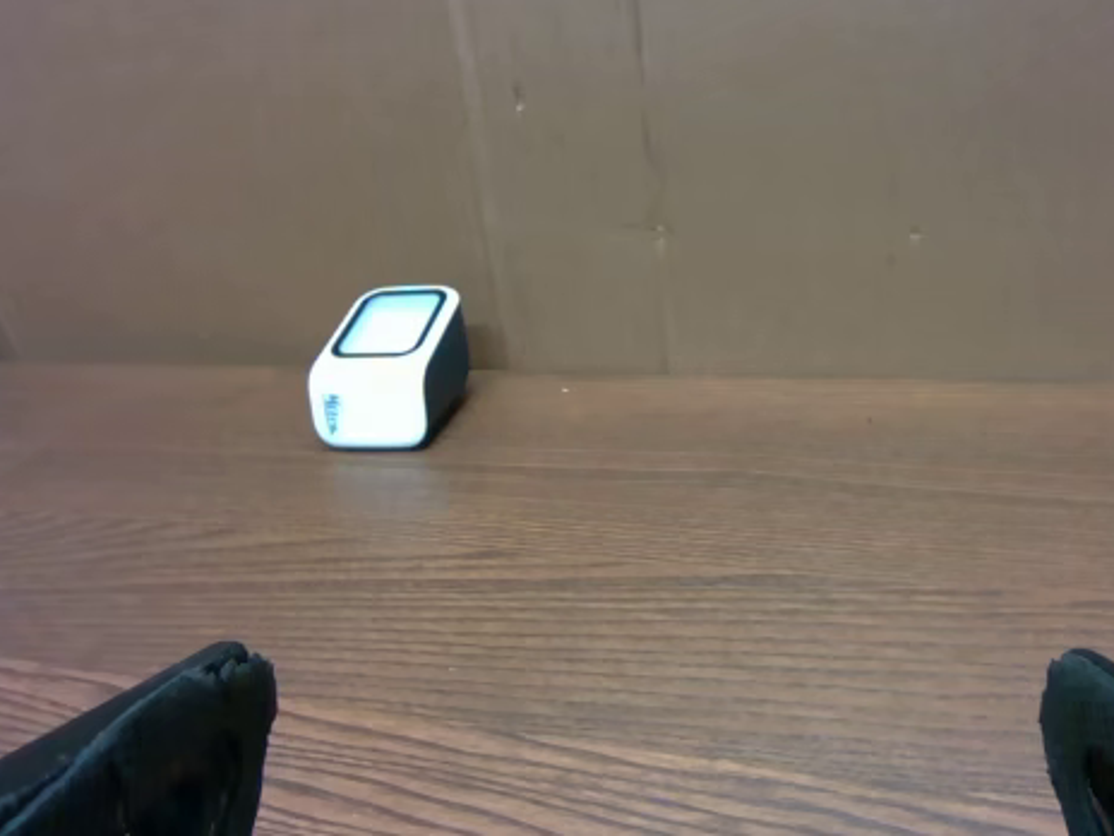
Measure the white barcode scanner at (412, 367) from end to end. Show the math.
Actual size ≈ 11.1 cm
Edges: (313, 367), (466, 367)
Size in pixels = 466 - 313 = 153 px
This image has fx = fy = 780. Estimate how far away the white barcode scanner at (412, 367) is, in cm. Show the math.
Distance = focal length · actual size / size in pixels = 780 · 11.1 / 153 = 56.6 cm
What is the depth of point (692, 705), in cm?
33.2
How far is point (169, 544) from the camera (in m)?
0.48
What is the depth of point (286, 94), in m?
0.65
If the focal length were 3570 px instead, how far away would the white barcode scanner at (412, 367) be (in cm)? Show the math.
Distance = focal length · actual size / size in pixels = 3570 · 11.1 / 153 = 259.0 cm
